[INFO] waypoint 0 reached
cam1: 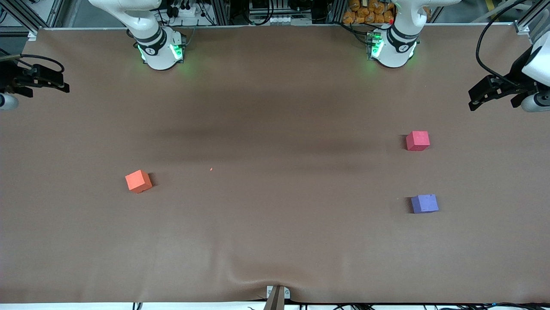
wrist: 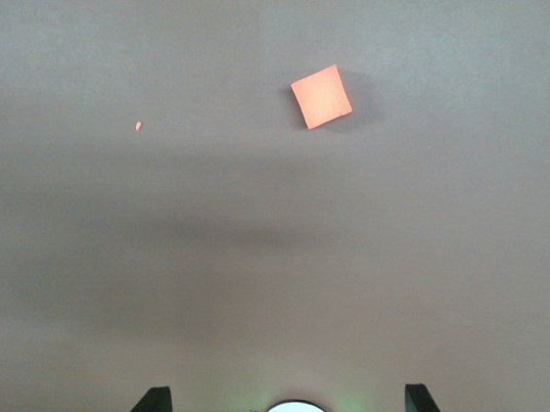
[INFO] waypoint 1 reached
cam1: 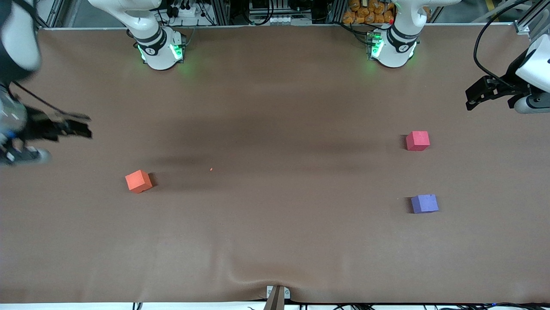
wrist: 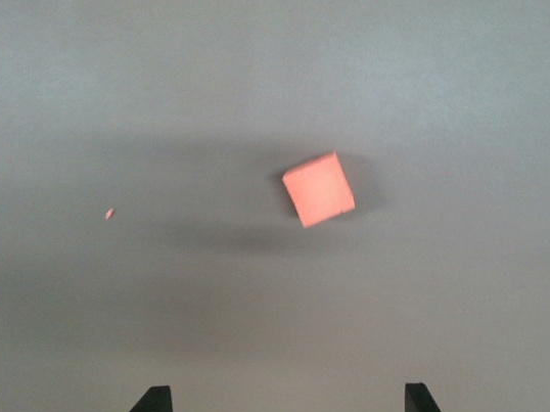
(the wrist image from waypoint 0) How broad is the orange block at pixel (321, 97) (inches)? 2.5 inches
